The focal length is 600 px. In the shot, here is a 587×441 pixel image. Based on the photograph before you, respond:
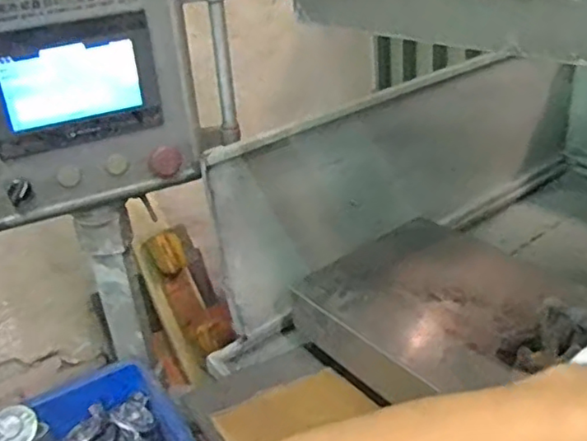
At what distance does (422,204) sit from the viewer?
100.9 centimetres

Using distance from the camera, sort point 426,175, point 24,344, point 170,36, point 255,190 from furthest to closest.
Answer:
point 24,344
point 426,175
point 255,190
point 170,36

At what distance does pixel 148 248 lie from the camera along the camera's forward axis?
64.24 inches

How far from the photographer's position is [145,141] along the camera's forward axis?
2.462 ft

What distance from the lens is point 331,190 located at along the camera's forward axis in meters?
0.888

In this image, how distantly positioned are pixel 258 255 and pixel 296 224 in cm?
7.7

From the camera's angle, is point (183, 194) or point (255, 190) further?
point (183, 194)

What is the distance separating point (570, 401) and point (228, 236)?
0.501m

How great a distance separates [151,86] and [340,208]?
1.115ft

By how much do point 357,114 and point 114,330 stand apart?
1.577ft

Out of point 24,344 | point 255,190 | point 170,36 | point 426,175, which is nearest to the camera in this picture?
point 170,36

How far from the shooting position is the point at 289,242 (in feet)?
2.855

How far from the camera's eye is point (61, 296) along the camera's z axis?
1.625m

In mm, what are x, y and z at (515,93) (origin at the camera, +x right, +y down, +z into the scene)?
(375, -218, 1024)

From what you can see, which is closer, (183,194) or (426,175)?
(426,175)

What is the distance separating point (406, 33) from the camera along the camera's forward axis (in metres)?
0.359

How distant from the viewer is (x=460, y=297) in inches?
28.24

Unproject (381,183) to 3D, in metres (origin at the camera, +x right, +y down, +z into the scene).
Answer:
(0.136, -0.061, 0.942)

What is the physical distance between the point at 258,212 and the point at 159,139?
0.163 m

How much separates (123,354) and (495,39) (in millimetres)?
759

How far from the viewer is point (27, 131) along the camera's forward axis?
67.9 centimetres

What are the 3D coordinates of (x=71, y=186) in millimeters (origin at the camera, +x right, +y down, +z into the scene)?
(-277, -44, 735)
